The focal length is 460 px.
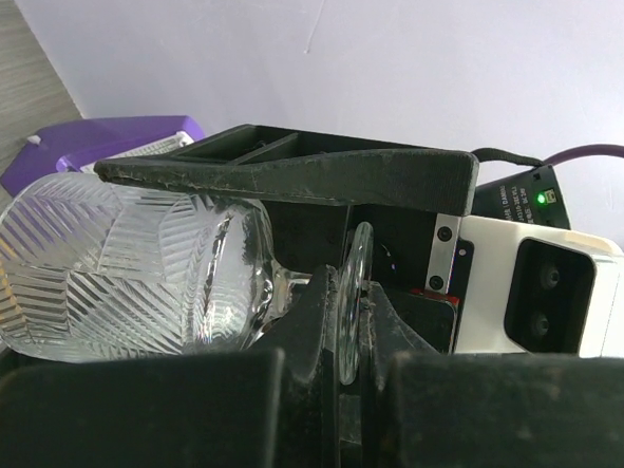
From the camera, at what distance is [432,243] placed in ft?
0.60

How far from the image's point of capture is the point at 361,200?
0.510 feet

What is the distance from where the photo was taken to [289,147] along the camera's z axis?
0.18 metres

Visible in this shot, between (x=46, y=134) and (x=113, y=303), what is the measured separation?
49.8cm

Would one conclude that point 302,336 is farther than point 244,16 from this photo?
No

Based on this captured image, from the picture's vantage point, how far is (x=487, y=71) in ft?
1.85

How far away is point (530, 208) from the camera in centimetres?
22.3

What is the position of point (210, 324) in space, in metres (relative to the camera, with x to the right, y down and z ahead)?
(-0.031, 0.028, 0.144)

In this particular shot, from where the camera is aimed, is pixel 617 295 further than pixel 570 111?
No

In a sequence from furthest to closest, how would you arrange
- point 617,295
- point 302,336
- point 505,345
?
point 505,345 → point 617,295 → point 302,336

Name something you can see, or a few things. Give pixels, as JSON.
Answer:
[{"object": "wine glass", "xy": [117, 268]}]

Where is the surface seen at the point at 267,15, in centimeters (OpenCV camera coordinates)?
(-5.4, -27.3, 57.7)

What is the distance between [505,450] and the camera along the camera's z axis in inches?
1.15

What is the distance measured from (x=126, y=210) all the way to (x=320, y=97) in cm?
51.0

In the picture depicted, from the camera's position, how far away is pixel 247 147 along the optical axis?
19.2cm

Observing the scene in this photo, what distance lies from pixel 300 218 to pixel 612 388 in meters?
0.17

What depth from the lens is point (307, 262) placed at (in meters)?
0.19
